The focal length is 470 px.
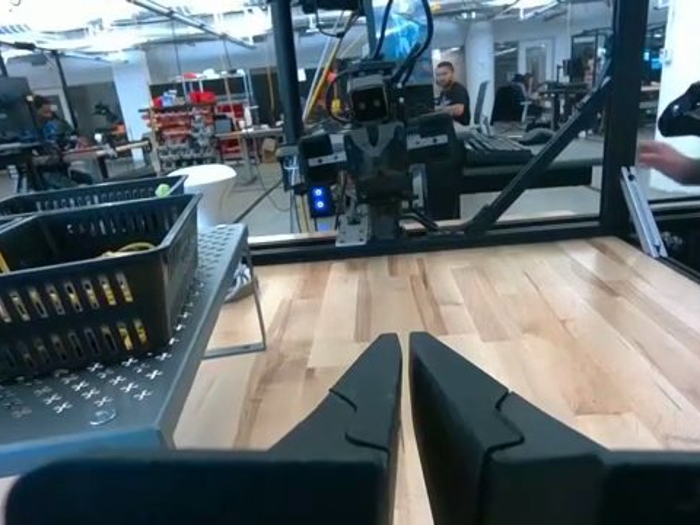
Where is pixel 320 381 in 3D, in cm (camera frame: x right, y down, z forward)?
(-2.7, 11.0, 43.6)

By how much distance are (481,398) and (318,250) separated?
700 mm

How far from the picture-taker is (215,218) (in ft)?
2.09

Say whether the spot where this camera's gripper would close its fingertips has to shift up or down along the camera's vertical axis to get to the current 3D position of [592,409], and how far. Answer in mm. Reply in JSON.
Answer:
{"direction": "down", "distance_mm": 91}

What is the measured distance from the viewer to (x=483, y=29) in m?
3.40

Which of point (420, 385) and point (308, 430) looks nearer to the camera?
point (308, 430)

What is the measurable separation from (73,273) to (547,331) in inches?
16.62

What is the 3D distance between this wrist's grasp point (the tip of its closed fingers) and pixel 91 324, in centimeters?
17.3

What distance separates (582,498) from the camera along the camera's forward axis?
0.04 meters

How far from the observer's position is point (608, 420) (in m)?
0.34

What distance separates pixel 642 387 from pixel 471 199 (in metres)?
0.76

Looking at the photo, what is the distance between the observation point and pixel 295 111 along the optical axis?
3.609 ft

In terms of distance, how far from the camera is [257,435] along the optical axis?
371 millimetres

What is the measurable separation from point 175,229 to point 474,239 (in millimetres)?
575

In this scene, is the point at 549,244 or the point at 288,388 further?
the point at 549,244

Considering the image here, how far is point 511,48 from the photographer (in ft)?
11.22

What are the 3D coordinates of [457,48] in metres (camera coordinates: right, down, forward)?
(0.777, -1.547, 3.405)

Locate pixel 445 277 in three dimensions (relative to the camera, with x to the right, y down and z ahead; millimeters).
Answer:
(131, 21, 643)

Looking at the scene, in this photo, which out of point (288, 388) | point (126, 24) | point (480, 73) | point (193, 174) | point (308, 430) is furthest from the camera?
point (126, 24)

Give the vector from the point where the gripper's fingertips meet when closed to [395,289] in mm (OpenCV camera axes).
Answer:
(48, 15, 514)

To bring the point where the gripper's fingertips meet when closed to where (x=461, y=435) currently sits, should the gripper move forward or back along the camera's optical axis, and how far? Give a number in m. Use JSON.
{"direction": "back", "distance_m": 0.040}

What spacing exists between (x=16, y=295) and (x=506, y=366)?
367mm

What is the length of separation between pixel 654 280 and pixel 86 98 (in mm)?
4500

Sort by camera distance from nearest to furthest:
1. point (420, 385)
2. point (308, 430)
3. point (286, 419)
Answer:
1. point (308, 430)
2. point (420, 385)
3. point (286, 419)

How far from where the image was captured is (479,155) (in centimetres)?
105.8

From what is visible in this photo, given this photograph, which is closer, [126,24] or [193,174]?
[193,174]

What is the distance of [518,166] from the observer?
3.414 feet
